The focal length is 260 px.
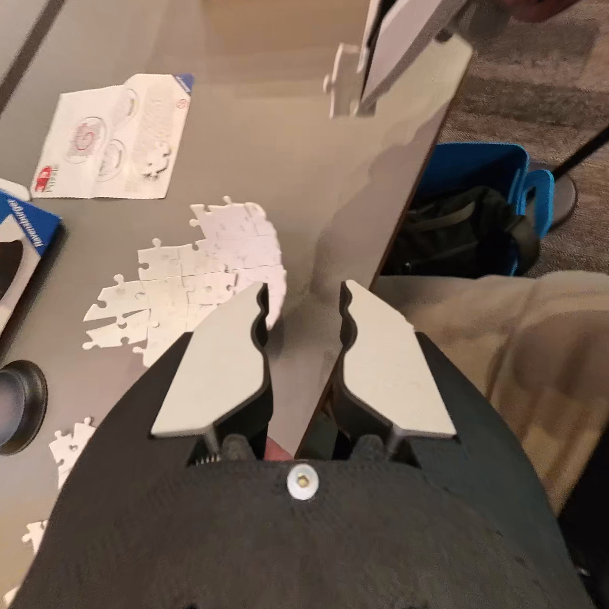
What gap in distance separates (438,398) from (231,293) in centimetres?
16.6

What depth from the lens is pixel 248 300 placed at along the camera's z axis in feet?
0.357

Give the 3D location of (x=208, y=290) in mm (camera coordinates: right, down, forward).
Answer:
(-76, -11, 202)

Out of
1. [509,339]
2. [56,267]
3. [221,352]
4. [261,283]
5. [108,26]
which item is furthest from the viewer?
[108,26]

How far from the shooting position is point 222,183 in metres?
0.245

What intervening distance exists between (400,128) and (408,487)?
0.811 feet

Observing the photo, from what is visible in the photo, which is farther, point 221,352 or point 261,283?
point 261,283

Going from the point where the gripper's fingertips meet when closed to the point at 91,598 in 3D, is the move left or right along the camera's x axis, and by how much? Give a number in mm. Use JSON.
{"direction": "left", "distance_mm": 31}

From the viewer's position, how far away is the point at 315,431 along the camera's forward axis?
191 millimetres

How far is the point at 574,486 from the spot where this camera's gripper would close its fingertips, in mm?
189

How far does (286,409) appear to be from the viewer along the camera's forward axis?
192mm

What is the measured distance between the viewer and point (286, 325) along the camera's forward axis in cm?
20.4

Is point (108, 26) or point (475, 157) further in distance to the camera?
point (475, 157)

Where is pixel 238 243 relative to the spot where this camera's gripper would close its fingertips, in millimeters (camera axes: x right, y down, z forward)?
(-48, -34, 41)

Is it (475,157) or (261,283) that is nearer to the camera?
(261,283)

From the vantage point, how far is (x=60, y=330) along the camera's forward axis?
263 millimetres

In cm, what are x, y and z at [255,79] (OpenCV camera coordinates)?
(-5.0, -22.6, 25.7)

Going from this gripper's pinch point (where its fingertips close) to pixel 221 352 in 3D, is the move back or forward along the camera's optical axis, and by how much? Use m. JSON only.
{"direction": "back", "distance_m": 0.060}

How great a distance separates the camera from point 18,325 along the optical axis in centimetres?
28.0

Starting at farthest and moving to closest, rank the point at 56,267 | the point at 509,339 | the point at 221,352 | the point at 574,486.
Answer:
the point at 56,267, the point at 509,339, the point at 574,486, the point at 221,352

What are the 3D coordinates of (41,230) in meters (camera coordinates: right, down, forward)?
(-0.272, -0.077, 0.264)

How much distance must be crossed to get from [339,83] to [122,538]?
0.540ft

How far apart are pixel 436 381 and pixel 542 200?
2.265 ft

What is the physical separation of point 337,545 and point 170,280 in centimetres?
20.4

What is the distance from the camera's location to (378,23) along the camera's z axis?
0.371 feet

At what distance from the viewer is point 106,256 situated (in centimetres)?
26.6

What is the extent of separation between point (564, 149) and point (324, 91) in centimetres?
102.0
